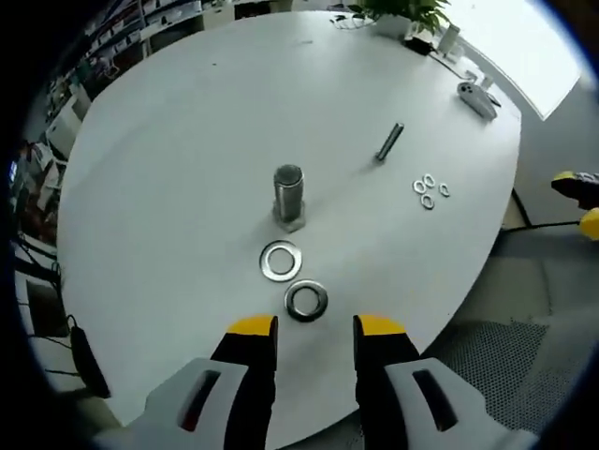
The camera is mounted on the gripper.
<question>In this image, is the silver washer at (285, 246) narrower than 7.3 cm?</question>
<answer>yep</answer>
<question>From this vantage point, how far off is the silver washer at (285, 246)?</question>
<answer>17.5 cm</answer>
